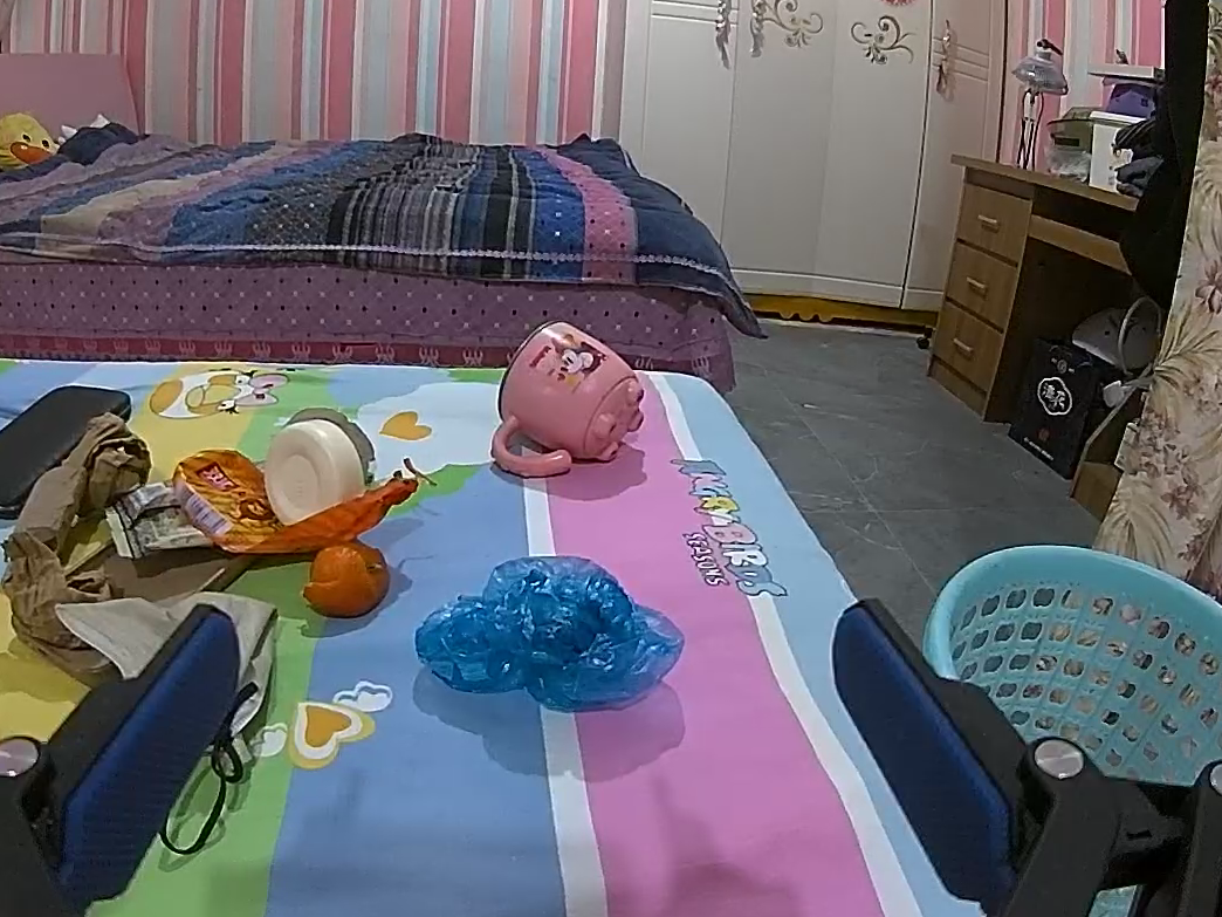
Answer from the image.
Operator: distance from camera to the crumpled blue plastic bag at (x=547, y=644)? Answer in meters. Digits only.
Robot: 0.262
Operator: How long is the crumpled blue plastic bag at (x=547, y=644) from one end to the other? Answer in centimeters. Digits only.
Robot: 9.8
